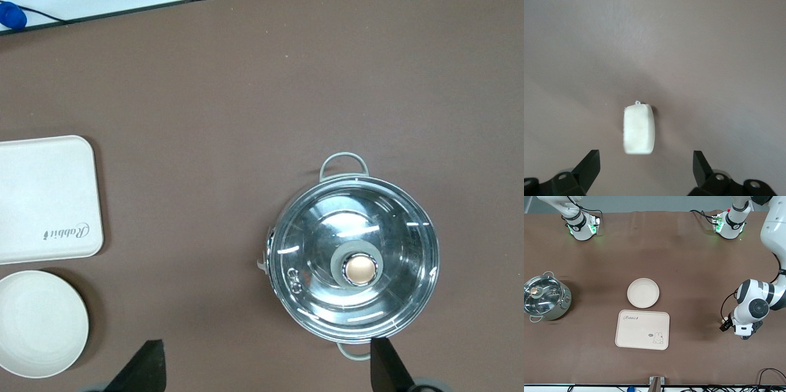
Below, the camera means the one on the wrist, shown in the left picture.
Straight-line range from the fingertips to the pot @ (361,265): 0.30 m.
